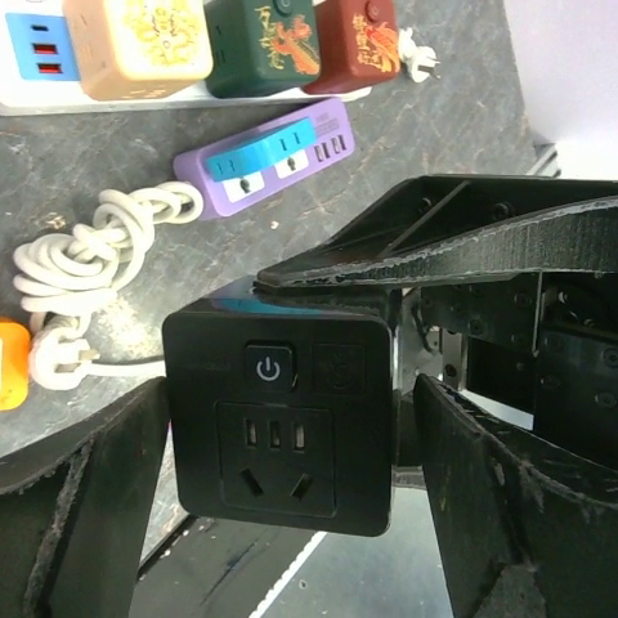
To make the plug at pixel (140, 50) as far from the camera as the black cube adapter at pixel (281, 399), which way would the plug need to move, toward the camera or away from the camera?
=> toward the camera
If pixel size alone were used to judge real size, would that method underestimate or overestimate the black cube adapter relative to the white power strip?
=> overestimate
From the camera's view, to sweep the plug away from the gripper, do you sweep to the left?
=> yes
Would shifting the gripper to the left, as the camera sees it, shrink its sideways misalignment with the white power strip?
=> yes
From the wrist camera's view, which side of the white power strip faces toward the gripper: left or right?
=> right
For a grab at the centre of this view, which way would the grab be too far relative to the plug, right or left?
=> right
